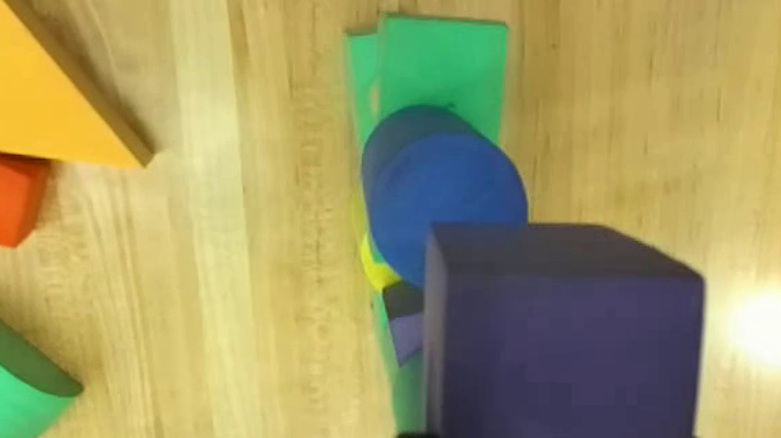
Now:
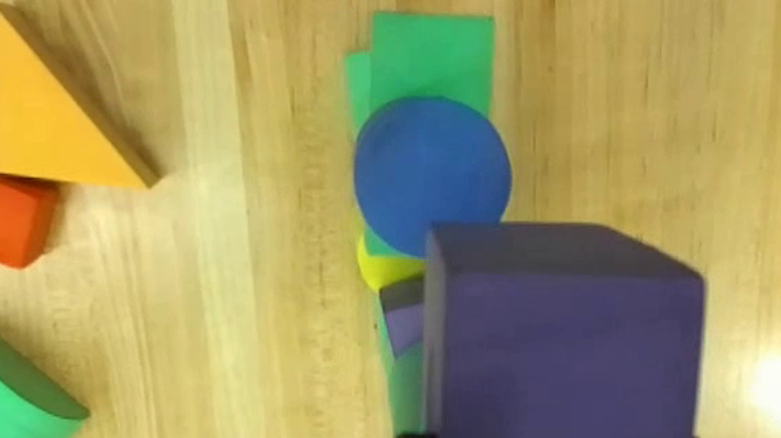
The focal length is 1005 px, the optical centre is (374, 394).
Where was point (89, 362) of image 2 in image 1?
[83, 337]
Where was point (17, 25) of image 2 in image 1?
out of view
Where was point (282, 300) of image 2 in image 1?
[278, 278]
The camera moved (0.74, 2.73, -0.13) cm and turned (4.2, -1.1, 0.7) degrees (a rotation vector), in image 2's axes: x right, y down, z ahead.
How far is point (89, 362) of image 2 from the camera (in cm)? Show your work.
Match in image 1: (83, 337)
Lens distortion: small
Without the rotation = (83, 337) rotated by (-4.2, 1.1, -0.7) degrees = (104, 414)
Shift in y = 414 − 362 = 52 px
Pixels from centre = 414 − 394 = 20 px
Depth = (focal length × move down − pixels from centre × move ahead) / shift = (1005 × 2.73 − 20 × (-0.13)) / 52 = (2743.65 − (-2.6)) / 52 = 2746.25 / 52 = 52.8 cm
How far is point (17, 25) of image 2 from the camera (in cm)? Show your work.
Match in image 1: out of view, so can't triangulate
Estimated depth ≈ 44.8 cm
